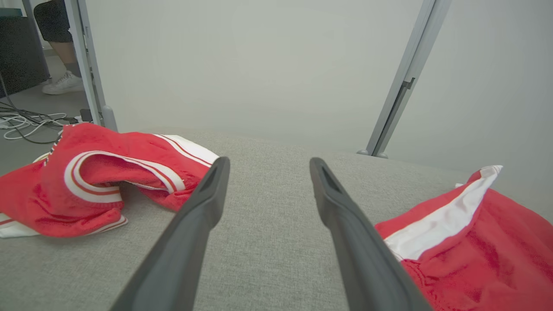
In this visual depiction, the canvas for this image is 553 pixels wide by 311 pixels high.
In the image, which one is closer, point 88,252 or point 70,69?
point 88,252

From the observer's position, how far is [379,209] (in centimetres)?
28.9

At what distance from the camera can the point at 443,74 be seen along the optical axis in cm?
60.1

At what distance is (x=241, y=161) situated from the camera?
0.358 metres

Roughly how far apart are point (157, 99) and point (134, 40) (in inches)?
7.72

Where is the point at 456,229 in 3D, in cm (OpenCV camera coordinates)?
(20.4, 8.8, 22.9)

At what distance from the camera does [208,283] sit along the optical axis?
18.7cm

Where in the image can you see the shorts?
(475, 241)

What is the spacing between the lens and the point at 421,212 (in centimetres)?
24.6

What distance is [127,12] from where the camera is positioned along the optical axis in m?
0.622

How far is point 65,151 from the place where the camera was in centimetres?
20.0

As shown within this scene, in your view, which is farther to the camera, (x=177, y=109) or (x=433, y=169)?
(x=177, y=109)

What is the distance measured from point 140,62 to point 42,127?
2.910 feet

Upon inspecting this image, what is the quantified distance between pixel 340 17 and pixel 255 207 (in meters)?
0.567

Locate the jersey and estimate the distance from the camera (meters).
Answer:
[86,172], 0.188 meters

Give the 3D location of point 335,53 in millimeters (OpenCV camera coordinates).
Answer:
(175, -284, 611)

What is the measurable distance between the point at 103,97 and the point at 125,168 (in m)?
0.787

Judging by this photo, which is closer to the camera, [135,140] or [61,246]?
[61,246]

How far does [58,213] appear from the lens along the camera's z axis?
0.183 metres
